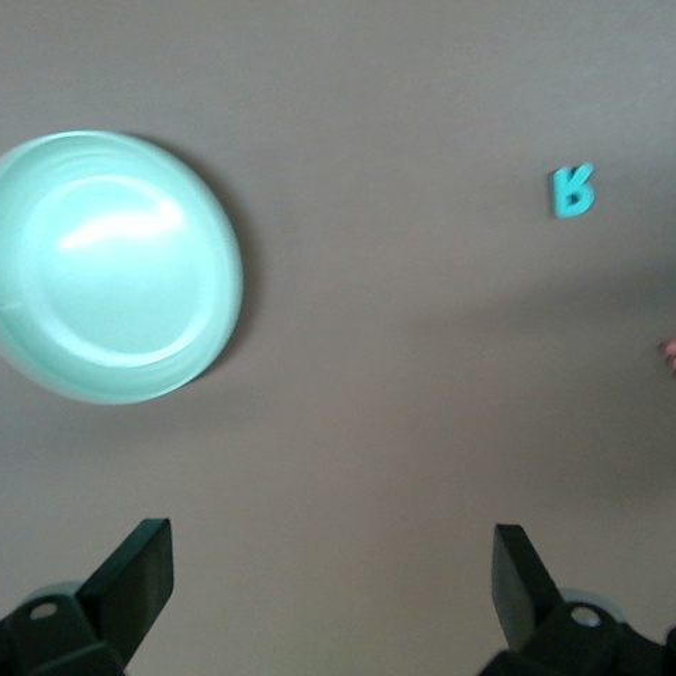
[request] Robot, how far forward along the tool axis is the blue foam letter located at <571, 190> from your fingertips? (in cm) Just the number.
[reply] 25.0
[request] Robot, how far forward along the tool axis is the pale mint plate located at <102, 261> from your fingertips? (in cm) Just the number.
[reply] 26.1
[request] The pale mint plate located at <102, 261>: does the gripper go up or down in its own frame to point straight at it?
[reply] up
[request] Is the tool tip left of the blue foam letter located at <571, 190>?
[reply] Yes
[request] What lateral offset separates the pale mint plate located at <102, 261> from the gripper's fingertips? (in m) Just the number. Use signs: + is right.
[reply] -0.193
